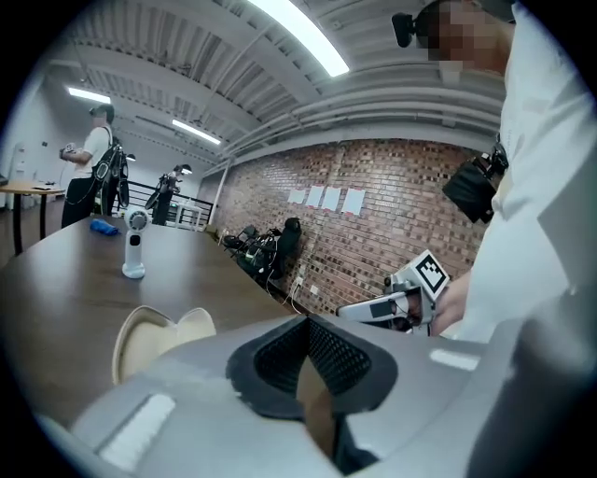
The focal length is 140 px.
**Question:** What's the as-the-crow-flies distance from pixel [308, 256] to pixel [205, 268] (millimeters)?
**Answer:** 1350 millimeters

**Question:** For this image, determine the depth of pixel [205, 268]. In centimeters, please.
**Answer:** 46 centimeters

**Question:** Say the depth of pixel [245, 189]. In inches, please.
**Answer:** 123 inches

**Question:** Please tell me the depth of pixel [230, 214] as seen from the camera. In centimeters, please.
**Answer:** 338 centimeters

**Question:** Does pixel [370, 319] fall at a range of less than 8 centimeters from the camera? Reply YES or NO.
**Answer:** NO

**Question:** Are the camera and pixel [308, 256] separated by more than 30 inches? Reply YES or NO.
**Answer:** YES

